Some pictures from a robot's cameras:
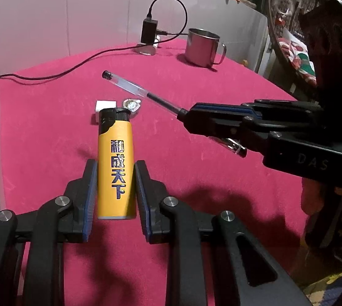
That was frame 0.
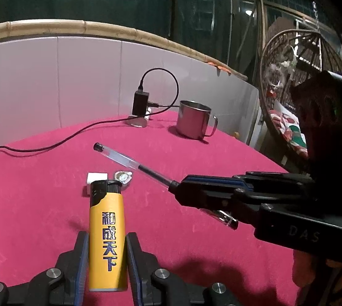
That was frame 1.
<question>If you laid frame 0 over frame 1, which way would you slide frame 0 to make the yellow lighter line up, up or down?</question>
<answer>down</answer>
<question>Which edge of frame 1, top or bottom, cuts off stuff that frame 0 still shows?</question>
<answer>bottom</answer>
